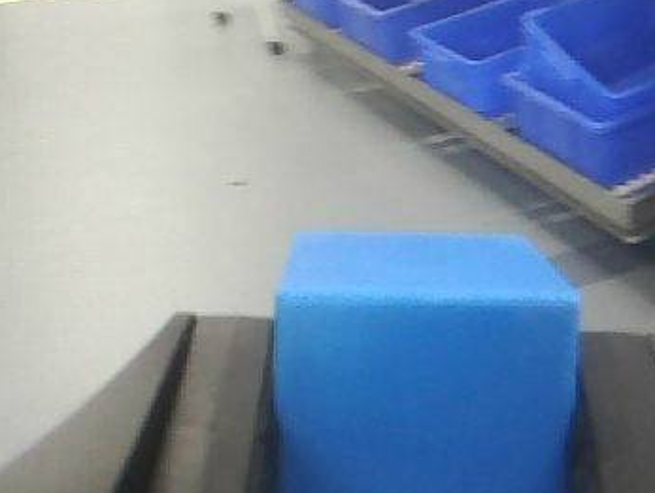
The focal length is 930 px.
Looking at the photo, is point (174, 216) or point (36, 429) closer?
point (36, 429)

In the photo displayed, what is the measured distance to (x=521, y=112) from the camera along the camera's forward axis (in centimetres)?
197.7

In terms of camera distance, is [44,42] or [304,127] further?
[44,42]

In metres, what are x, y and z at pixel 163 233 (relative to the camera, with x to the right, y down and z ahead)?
(-0.372, -0.032, 2.167)

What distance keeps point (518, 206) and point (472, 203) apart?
10.8 cm

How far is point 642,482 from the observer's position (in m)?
0.089

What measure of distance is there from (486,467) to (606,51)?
200.0 centimetres

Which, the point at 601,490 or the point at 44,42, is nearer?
the point at 601,490

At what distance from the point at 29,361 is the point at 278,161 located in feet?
2.930

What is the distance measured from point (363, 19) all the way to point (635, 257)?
3.259 ft

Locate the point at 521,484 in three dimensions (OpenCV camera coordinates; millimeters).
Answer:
(22, 27, 106)

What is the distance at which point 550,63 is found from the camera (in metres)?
1.842

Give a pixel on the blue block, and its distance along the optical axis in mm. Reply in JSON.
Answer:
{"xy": [423, 403], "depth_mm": 103}

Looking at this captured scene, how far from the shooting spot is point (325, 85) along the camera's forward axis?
2.878m

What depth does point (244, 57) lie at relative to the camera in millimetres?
3129

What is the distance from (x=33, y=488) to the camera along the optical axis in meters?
0.086

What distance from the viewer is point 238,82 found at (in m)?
2.942

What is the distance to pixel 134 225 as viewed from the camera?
2.199 metres
